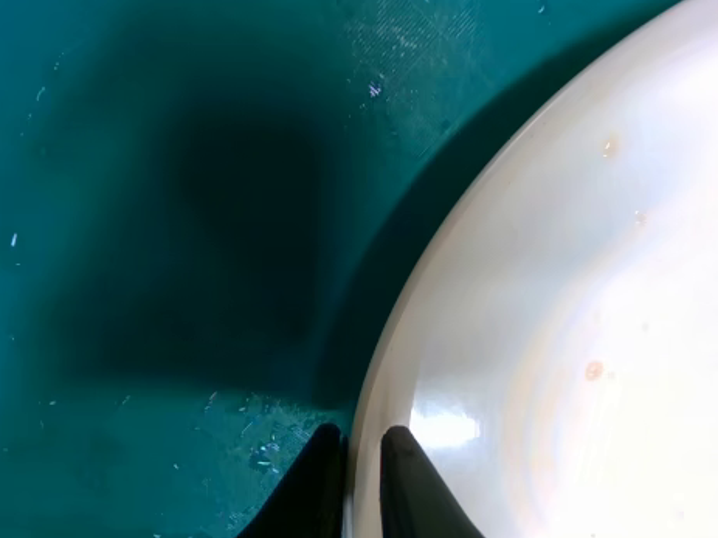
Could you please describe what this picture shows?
A shiny, round white plate with a few small orange-brown spots rests on a scuffed teal surface, with two dark gripper fingertips at its edge.
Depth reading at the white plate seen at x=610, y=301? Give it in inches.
From where the picture was taken, the white plate seen at x=610, y=301 is about 4.0in away.
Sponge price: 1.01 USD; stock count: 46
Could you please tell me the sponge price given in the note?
The sponge price is 1.01 USD.
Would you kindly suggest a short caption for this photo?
Gripper at a white plate's rim
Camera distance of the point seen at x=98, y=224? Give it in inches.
The point seen at x=98, y=224 sits 3.6in from the camera.
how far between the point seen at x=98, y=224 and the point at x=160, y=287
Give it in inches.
The straight-line distance between the point seen at x=98, y=224 and the point at x=160, y=287 is 0.6in.
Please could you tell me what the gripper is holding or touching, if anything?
Its fingers straddle the plate's rim, though contact isn't clear.
